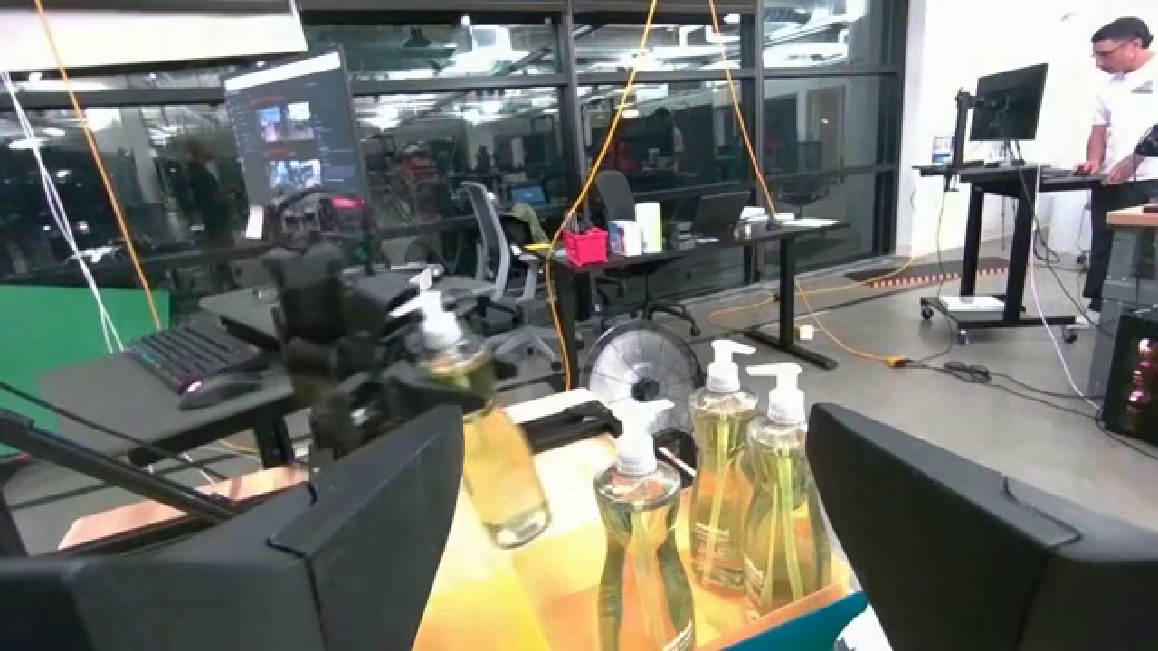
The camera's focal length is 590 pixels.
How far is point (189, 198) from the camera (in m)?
3.396
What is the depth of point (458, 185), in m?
3.793
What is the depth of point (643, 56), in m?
4.135
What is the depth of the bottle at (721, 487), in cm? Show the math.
True size ≈ 24.2 cm
Edge pixels: (720, 590), (724, 340)
Size in pixels = √((724 - 720)² + (590 - 340)²) = 250 px
Distance = focal length × true size / size in pixels = 590 × 24.2 / 250 = 57.1 cm
